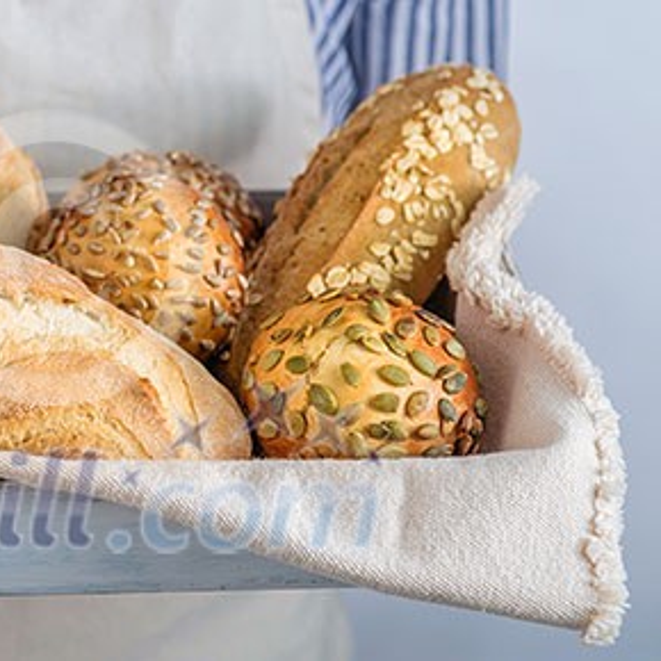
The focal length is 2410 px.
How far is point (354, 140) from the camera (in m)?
1.225
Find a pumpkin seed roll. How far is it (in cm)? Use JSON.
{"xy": [361, 381], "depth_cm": 102.7}
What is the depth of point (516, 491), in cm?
98.2
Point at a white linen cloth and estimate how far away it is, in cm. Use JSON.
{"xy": [370, 543], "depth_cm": 98.5}
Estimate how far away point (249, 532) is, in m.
0.976
